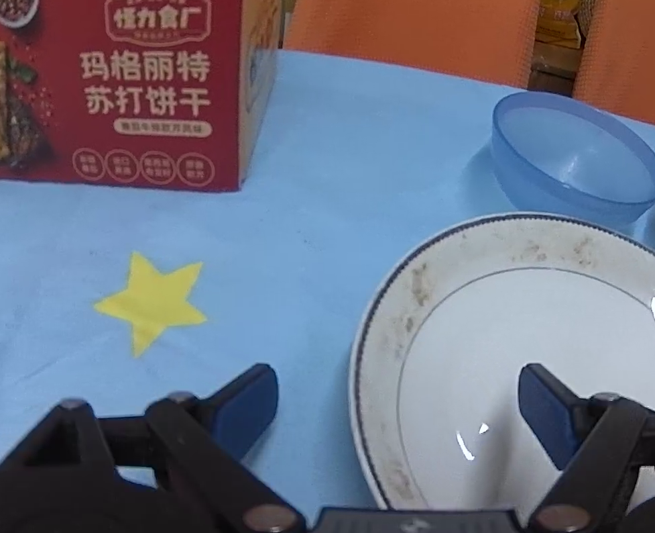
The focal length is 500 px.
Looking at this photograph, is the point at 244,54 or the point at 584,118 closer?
the point at 244,54

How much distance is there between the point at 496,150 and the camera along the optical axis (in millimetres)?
232

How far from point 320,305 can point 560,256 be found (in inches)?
4.21

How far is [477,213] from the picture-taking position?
24.9cm

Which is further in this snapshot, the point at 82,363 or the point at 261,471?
the point at 82,363

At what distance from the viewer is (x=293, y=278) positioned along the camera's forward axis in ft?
0.700

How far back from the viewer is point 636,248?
196 mm

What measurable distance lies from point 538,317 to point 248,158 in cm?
16.3

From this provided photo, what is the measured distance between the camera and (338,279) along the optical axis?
21.5 cm

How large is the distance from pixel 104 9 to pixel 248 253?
125mm

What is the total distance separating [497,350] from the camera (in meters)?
0.184

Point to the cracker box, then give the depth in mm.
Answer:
(69, 74), 195 mm

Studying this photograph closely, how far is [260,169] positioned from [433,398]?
152 millimetres

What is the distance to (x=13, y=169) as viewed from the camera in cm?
23.4

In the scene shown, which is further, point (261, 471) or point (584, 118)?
point (584, 118)

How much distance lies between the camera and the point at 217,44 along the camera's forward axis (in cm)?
18.8

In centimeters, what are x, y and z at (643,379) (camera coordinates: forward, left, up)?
(17.3, -12.8, -4.9)

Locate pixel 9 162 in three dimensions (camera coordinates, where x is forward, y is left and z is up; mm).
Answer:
(231, 178, 53)
